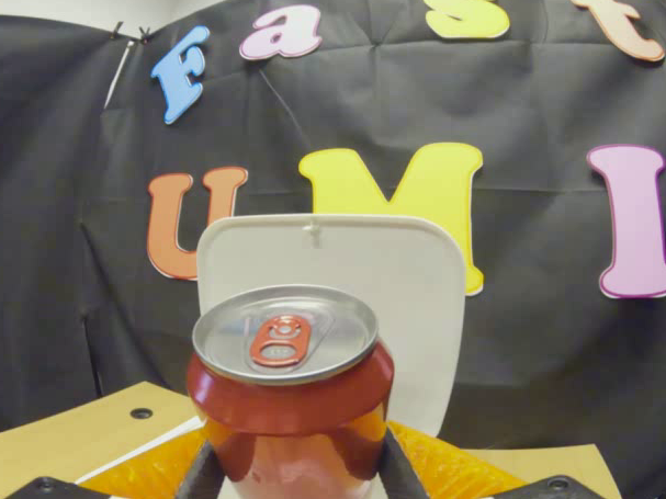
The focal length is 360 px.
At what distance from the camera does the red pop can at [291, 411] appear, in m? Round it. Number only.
0.08
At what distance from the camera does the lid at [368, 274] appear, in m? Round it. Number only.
0.22
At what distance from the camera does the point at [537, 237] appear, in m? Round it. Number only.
0.51
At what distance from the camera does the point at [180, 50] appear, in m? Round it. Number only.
0.84
